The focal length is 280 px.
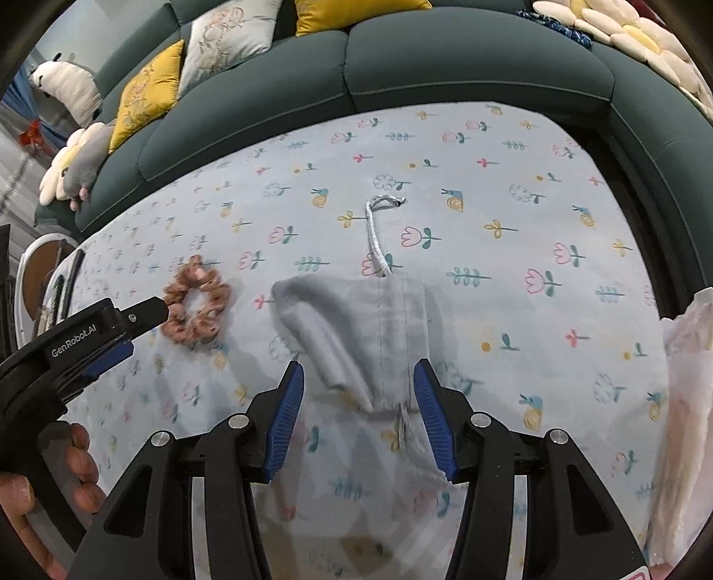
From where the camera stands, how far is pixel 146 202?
298mm

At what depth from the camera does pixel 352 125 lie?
0.733 ft

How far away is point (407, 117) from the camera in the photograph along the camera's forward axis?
0.211 metres

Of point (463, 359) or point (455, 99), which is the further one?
point (455, 99)

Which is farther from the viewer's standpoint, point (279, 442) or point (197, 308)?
point (197, 308)

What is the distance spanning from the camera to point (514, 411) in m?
0.117

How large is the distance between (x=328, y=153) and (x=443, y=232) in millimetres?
128

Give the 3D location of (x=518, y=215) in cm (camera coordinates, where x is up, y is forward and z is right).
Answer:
(5.5, 15.2, 10.4)

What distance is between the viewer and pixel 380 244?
170 millimetres

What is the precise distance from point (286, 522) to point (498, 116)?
35.4 centimetres

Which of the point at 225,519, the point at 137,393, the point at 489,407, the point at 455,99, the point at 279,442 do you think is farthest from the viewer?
the point at 455,99

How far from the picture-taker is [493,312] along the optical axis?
137mm

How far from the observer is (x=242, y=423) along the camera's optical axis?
0.240 feet

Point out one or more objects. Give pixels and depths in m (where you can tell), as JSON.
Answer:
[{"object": "white cord", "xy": [374, 232]}, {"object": "pale pink plastic bag", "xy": [686, 401]}, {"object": "scrunchie", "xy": [195, 307]}, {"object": "grey drawstring pouch", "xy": [356, 330], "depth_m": 0.134}]

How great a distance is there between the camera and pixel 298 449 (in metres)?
0.138

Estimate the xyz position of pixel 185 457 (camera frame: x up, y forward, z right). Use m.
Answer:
(-0.047, 0.061, -0.052)

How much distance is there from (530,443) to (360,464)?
0.297ft

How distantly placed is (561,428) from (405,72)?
0.628 m
